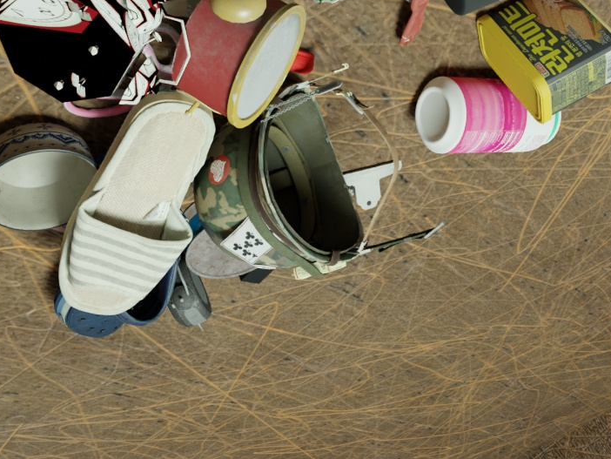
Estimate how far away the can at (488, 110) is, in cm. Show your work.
Edges: (414, 115), (561, 115)
True size: about 17.4 cm
Apparent size = 561 - 414 = 147 px
Focal length: about 800 px
Distance from the camera = focal length * true size / apparent size = 800 * 17.4 / 147 = 94.7 cm
